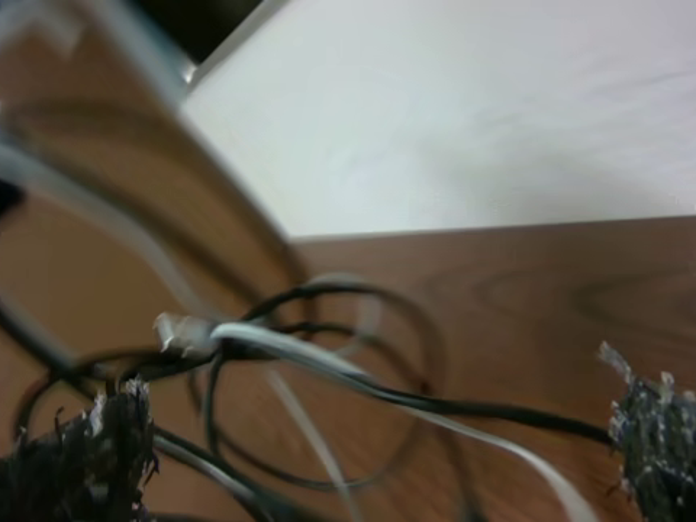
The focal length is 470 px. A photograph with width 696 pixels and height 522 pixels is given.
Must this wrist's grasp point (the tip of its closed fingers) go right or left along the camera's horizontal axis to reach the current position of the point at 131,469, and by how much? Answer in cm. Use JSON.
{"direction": "left", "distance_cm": 4.6}

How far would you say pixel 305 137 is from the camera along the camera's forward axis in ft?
2.394

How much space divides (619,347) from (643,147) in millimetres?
175

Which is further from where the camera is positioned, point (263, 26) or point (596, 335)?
point (263, 26)

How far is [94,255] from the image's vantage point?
0.863 metres

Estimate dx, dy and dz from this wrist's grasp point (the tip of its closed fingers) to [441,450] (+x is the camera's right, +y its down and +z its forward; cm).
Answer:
(7.6, 12.6, 30.0)

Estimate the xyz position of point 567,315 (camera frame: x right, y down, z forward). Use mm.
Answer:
(200, 49, 418)

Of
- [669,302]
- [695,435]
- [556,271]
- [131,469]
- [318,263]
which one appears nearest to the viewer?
[695,435]

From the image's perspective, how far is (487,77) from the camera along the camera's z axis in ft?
1.452

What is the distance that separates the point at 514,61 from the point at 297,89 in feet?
1.084

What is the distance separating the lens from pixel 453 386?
0.441 m

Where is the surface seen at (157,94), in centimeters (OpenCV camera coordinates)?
(-36.9, -32.3, 92.4)

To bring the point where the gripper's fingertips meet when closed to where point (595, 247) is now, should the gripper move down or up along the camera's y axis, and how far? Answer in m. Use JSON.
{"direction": "up", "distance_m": 0.048}

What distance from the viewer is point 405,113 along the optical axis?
1.813 feet

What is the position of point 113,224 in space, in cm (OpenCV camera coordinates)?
(-43.0, -6.8, 88.1)

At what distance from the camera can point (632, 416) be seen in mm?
83

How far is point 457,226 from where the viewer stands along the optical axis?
646 millimetres

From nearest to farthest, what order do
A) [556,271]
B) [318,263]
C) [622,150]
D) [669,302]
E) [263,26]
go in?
[669,302], [622,150], [556,271], [263,26], [318,263]

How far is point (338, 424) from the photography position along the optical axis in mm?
501

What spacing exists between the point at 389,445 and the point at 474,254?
10.13 inches

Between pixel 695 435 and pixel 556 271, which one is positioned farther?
pixel 556 271

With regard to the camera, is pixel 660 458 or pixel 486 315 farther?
pixel 486 315

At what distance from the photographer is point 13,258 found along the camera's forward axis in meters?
0.796

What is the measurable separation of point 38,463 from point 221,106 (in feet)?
2.756

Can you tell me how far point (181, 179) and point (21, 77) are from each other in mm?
299

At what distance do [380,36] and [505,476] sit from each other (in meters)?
0.432

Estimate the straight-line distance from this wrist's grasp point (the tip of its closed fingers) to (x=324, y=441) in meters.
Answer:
0.431
